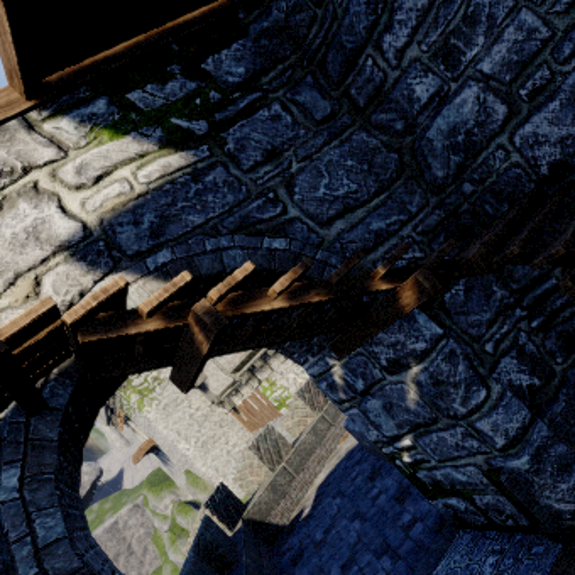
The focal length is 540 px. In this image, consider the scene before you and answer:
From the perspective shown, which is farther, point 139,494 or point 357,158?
point 139,494

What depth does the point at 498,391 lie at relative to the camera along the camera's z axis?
181 inches

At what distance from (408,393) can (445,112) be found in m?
2.63

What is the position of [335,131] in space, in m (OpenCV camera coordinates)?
(0.52, -1.52, 5.46)

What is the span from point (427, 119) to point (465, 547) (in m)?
4.78

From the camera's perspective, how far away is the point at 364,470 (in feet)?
39.9

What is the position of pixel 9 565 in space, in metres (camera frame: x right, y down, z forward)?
(-1.67, 1.73, 3.53)

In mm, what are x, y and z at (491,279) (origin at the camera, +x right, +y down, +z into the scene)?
(2087, -80, 5266)

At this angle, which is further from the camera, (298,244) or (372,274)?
(298,244)

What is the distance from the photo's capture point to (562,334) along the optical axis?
5.19 meters

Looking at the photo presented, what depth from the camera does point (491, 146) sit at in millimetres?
4693

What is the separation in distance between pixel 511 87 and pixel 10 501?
15.1ft

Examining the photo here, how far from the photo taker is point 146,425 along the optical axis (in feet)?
134

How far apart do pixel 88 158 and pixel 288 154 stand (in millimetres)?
1653

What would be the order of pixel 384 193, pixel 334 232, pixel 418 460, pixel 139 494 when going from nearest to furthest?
1. pixel 334 232
2. pixel 384 193
3. pixel 418 460
4. pixel 139 494

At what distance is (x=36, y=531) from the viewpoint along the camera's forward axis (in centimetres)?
355

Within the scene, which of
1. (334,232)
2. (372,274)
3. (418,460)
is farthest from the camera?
(418,460)

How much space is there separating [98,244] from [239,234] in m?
1.07

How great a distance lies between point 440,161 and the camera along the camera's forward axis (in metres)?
5.21

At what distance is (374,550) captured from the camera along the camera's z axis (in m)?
8.16

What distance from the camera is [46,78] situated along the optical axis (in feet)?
15.7

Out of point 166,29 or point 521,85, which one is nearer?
point 521,85

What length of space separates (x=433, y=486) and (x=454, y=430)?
151cm
